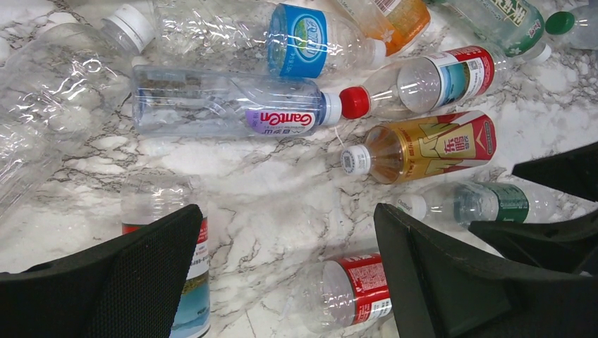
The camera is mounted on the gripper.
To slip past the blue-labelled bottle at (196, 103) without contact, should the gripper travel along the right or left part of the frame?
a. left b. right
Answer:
b.
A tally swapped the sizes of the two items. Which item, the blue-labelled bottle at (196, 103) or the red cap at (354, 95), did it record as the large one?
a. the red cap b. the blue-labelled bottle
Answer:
a.
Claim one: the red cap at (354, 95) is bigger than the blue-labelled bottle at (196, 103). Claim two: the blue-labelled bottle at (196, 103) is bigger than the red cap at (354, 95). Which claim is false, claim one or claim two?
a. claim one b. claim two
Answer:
a.
